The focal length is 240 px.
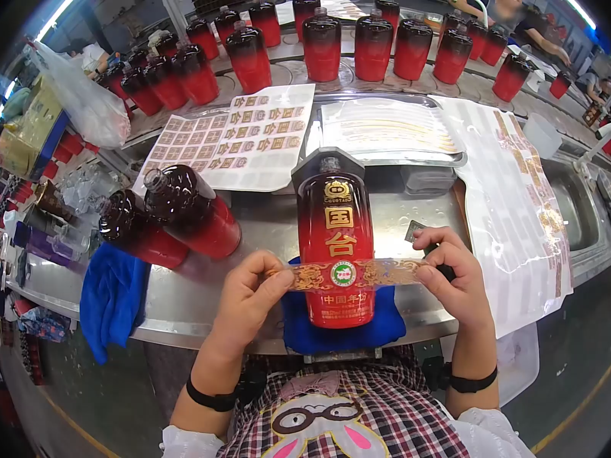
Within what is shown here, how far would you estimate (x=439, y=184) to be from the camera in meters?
0.351

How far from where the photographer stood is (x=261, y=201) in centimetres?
39.7

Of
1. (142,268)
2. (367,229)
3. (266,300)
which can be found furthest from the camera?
(142,268)

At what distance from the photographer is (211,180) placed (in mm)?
348

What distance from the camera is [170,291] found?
1.176 feet

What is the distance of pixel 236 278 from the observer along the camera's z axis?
0.740 ft

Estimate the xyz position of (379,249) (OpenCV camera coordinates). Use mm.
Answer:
(116, 31, 354)

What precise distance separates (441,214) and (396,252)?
0.114 m

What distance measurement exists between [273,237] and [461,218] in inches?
13.12

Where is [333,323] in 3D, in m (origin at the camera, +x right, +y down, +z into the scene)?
(0.030, 0.103, 0.240)

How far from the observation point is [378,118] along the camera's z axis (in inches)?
15.36

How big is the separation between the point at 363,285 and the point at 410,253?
0.159m

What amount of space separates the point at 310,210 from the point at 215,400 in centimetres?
27.0

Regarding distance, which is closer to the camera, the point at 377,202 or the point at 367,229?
the point at 367,229

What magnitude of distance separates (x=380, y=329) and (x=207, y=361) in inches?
8.25

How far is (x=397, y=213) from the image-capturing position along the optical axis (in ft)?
1.207

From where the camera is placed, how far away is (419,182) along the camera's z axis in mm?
348

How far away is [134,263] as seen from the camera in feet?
1.210

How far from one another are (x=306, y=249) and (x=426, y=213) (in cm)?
23.7

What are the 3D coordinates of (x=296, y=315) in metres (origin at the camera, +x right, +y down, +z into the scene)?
(-0.012, 0.105, 0.274)

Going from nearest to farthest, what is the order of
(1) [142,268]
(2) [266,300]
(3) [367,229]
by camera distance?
(2) [266,300] → (3) [367,229] → (1) [142,268]
